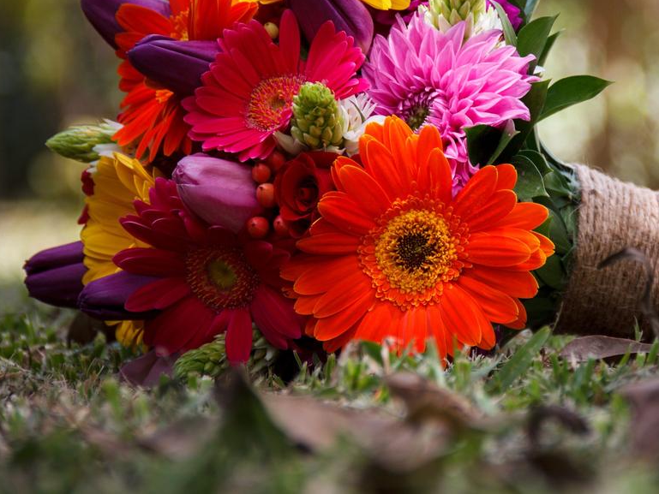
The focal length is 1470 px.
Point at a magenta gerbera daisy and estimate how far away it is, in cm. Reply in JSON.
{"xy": [203, 279], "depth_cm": 57.2}
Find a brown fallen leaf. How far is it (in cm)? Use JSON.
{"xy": [357, 430], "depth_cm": 44.5}
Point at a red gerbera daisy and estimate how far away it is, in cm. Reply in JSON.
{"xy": [416, 248], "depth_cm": 55.2}
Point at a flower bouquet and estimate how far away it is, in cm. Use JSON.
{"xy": [400, 169], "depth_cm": 55.1}
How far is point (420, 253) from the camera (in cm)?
55.2
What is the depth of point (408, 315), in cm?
54.8
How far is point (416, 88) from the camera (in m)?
0.576
